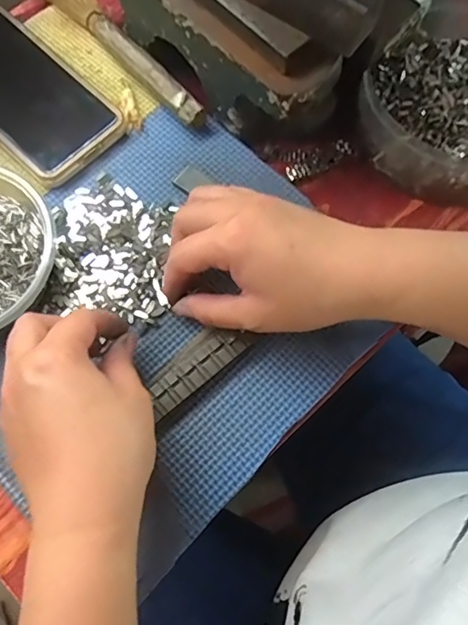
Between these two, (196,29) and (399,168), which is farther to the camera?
(399,168)

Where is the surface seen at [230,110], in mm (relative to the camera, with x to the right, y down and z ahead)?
(-3, -139, 374)

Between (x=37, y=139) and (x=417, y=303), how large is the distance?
0.906 ft

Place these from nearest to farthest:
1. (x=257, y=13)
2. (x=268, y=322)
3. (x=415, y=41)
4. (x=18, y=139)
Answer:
1. (x=268, y=322)
2. (x=257, y=13)
3. (x=18, y=139)
4. (x=415, y=41)

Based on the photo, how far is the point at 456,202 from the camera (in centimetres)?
38.1

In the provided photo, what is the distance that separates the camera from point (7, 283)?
31.1 cm

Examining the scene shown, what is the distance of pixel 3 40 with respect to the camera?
15.52 inches

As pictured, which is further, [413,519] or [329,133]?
[329,133]

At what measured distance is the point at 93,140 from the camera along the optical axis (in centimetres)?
37.3

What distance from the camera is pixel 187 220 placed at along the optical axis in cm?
30.8

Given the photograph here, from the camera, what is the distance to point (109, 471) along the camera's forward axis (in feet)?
0.729

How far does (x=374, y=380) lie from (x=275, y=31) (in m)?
0.268

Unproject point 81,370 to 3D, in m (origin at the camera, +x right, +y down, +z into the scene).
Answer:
(-0.072, 0.028, 0.238)

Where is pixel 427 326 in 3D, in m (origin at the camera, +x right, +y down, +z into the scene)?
(0.110, 0.009, 0.300)

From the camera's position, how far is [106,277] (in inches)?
13.23

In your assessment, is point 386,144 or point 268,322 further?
point 386,144

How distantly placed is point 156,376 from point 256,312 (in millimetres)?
78

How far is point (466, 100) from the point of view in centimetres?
37.9

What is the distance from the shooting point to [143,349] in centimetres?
32.3

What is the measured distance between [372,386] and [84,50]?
0.354 m

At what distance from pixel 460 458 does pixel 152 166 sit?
32.8 centimetres

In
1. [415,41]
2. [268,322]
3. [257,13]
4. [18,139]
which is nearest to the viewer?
[268,322]

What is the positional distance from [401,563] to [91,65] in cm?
41.4
